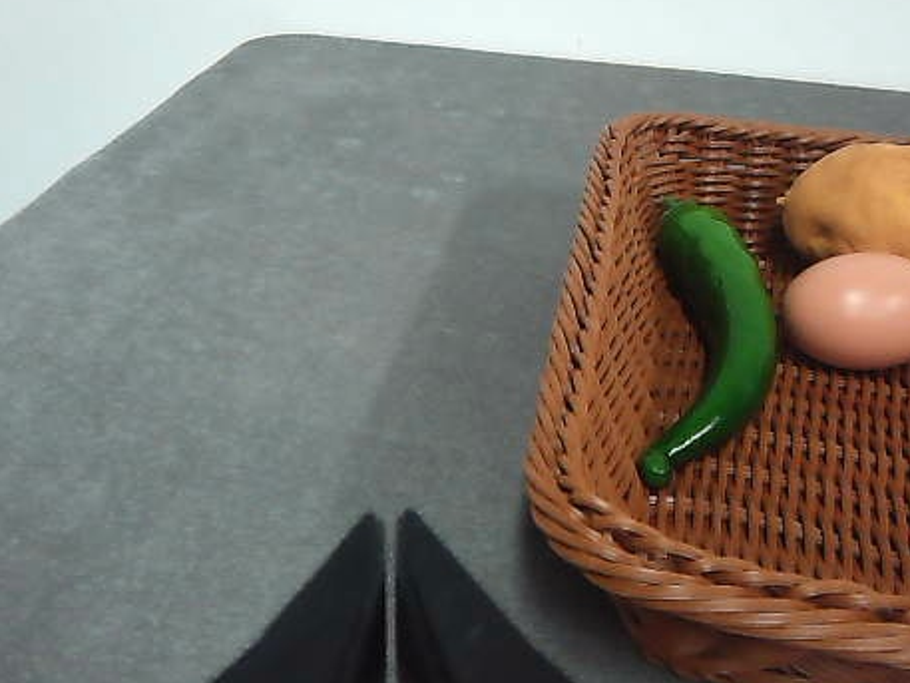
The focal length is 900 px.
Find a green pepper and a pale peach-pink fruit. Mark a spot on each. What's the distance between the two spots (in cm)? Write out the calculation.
Green pepper: at (719, 331), depth ≈ 32.9 cm
Pale peach-pink fruit: at (865, 311), depth ≈ 32.4 cm
Offset across the image ≈ 5.0 cm
Depth offset = 32.9 - 32.4 = 0.5 cm
Distance = sqrt(offset across the image^2 + depth offset^2) = sqrt(5.0^2 + 0.5^2) = 5.0 cm
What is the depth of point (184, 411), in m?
0.33
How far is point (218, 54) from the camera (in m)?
0.74
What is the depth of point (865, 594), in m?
0.19
